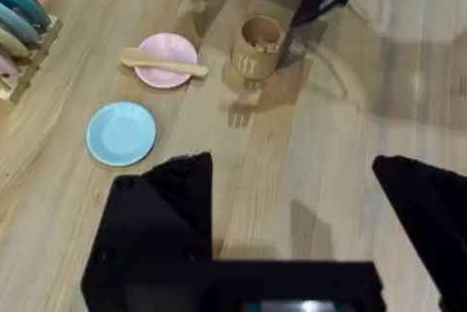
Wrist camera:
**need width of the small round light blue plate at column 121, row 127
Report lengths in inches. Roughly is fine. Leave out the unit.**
3

